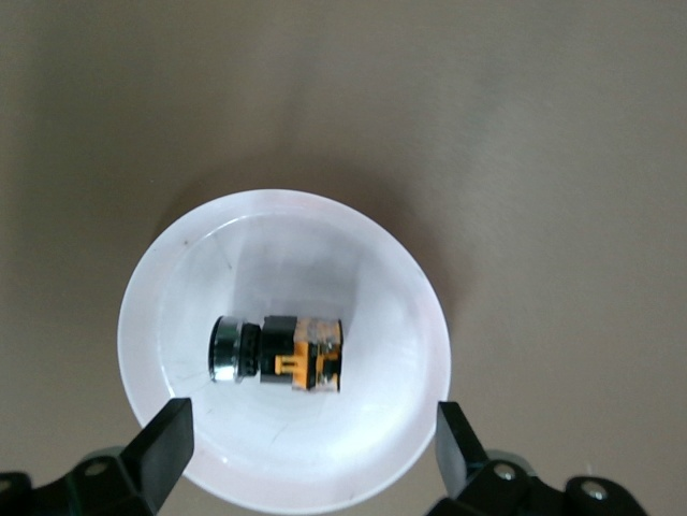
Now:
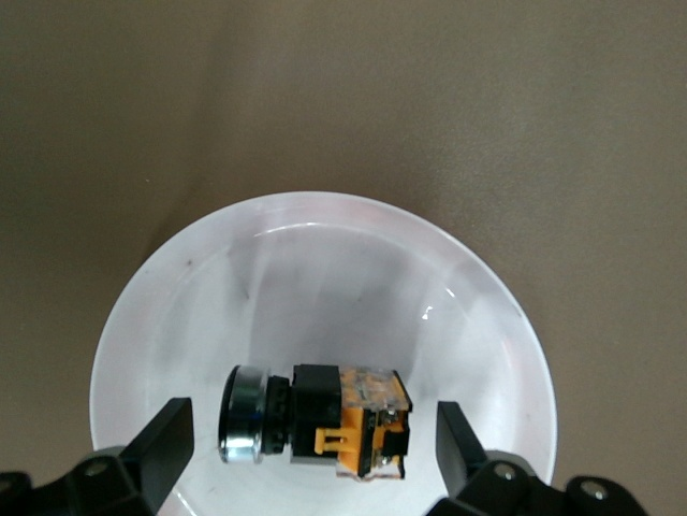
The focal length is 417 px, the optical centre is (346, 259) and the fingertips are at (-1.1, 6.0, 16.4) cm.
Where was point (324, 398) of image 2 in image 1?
[282, 336]
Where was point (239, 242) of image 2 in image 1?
[222, 226]
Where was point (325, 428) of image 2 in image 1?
[282, 356]
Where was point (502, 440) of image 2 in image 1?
[418, 368]
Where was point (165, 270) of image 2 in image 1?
[168, 249]
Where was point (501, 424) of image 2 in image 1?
[417, 355]
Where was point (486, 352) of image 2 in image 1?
[405, 304]
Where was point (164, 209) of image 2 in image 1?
[165, 202]
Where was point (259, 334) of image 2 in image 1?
[239, 294]
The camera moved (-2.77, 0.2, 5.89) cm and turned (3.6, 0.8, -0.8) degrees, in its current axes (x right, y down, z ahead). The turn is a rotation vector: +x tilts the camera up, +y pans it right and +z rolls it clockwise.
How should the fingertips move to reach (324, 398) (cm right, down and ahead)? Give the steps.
In image 1: (282, 336)
Lens distortion: small
With the camera's turn undone = (282, 336) rotated by (-3.6, -0.8, 0.8) degrees = (274, 363)
Parallax in x = 274 - 324 = -50 px
Pixels from centre = 274 - 346 = -72 px
Depth = (focal length * move right - pixels from centre * move ahead) / parallax = (417 * (-2.77) - (-72) * 5.89) / (-50) = (-1155.09 - (-424.08)) / (-50) = -731.01 / (-50) = 14.6 cm
Right of the camera = (x - centre x) * depth / focal length = (324 - 346) * 14.6 / 417 = -0.8 cm
Down from the camera = (y - centre y) * depth / focal length = (398 - 259) * 14.6 / 417 = 4.9 cm
Offset = (right, down, depth) - fingertips = (-0.8, 4.9, 14.6) - (-1.1, 6.0, 16.4) = (0.3, -1.1, -1.8) cm
Is that point where the fingertips would close? maybe
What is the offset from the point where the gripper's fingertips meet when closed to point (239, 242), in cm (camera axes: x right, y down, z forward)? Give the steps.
In image 1: (222, 226)
Lens distortion: small
With the camera's turn undone = (222, 226) rotated by (-3.6, -0.8, 0.8) degrees = (216, 250)
Parallax in x = 216 - 239 = -23 px
Pixels from centre = 216 - 346 = -130 px
Depth = (focal length * move right - pixels from centre * move ahead) / parallax = (417 * (-2.77) - (-130) * 5.89) / (-23) = (-1155.09 - (-765.7)) / (-23) = -389.39 / (-23) = 16.9 cm
Right of the camera = (x - centre x) * depth / focal length = (239 - 346) * 16.9 / 417 = -4.3 cm
Down from the camera = (y - centre y) * depth / focal length = (242 - 259) * 16.9 / 417 = -0.7 cm
Offset = (right, down, depth) - fingertips = (-4.3, -0.7, 16.9) - (-1.1, 6.0, 16.4) = (-3.2, -6.7, 0.5) cm
Is that point where the fingertips would close? no
